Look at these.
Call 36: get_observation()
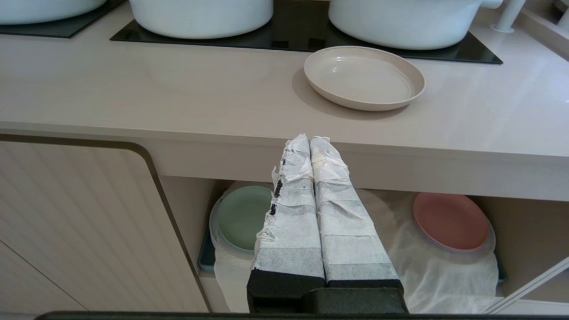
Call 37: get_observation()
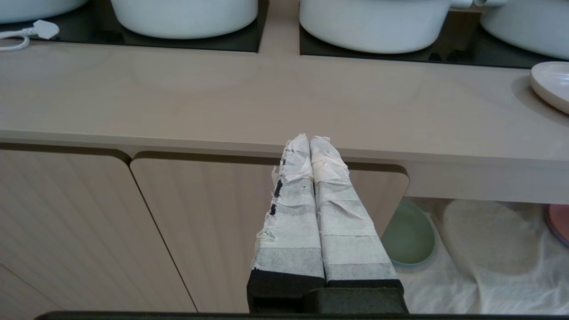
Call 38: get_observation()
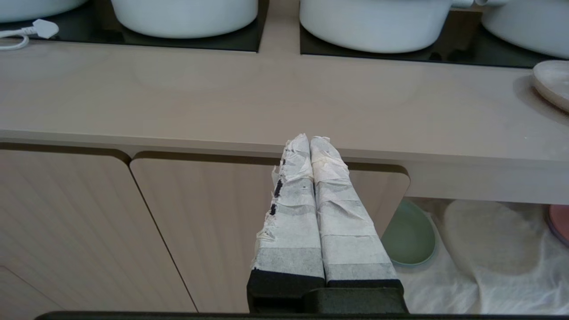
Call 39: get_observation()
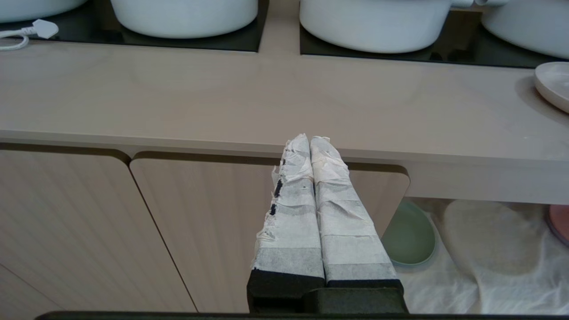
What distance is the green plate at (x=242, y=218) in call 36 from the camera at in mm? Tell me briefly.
About 780mm from the camera.
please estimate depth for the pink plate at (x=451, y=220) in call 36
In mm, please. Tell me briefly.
787mm or so.
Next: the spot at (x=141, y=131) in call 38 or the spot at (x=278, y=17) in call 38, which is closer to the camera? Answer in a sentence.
Pretty sure it's the spot at (x=141, y=131) in call 38.
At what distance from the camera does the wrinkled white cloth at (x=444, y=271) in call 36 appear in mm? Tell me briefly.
About 712mm from the camera.
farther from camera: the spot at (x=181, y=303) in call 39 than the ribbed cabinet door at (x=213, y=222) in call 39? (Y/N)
Y.
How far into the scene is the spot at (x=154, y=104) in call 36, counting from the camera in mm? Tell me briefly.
429mm.
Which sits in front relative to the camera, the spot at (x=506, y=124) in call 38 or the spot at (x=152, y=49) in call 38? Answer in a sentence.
The spot at (x=506, y=124) in call 38 is closer.
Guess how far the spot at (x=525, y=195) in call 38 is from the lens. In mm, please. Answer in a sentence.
It's roughly 442mm from the lens.
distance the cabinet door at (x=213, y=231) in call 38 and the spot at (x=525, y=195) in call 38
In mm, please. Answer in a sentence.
I'd say 506mm.
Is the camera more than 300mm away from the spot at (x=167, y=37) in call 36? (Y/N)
Y.
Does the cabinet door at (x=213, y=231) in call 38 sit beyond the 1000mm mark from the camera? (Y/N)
N.
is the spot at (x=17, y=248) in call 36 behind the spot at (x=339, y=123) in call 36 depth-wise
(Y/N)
Y.
